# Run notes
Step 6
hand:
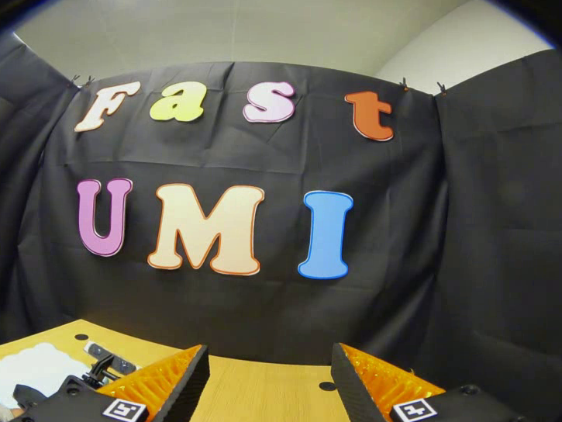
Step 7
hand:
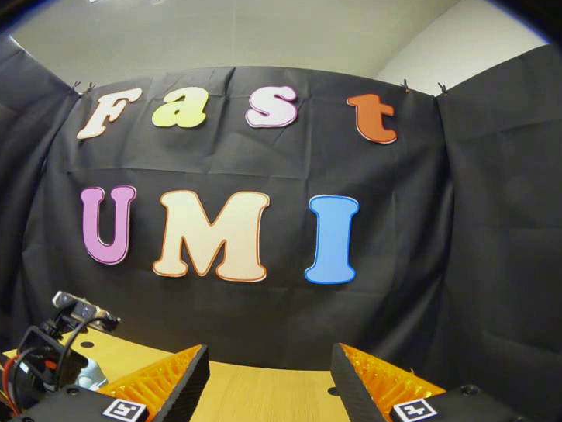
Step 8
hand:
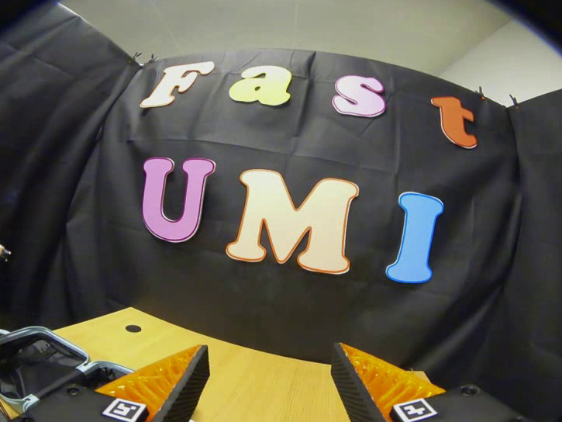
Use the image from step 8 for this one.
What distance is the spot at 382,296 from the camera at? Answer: 28 inches
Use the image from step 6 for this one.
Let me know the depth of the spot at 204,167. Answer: 35 inches
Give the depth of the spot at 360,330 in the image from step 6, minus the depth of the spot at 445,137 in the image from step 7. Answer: -6 inches
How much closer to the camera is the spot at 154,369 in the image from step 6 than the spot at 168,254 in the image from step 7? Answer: 28 inches
